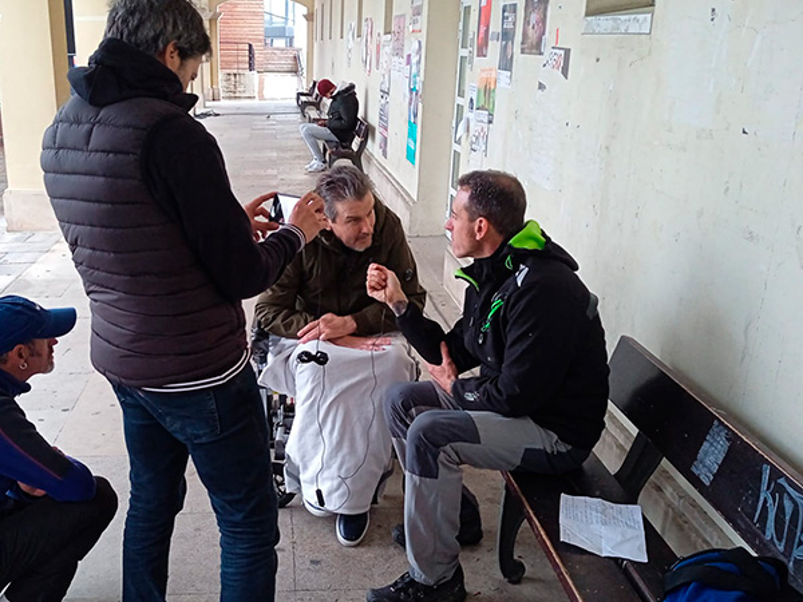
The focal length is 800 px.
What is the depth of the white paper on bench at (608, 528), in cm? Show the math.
Edges: (558, 521), (645, 534)
Physical span across the view ≈ 23.5 cm
Apparent span = √((645 - 558)² + (534 - 521)²) = 88 px
Depth = focal length · physical span / apparent span = 800 · 23.5 / 88 = 213.6 cm
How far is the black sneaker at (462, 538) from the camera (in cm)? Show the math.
Edges: (391, 535), (481, 540)
Physical span across the view ≈ 31.2 cm
Apparent span = √((481 - 391)² + (540 - 535)²) = 90 px
Depth = focal length · physical span / apparent span = 800 · 31.2 / 90 = 277.3 cm
